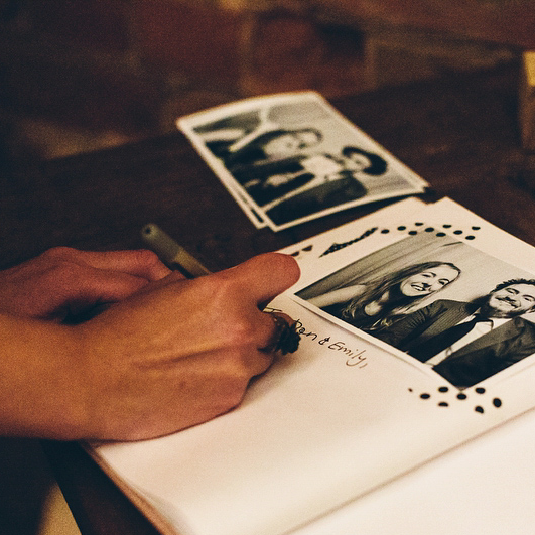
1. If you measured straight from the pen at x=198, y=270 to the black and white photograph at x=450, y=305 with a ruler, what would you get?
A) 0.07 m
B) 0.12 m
B
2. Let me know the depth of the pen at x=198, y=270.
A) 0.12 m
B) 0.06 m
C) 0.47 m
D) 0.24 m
C
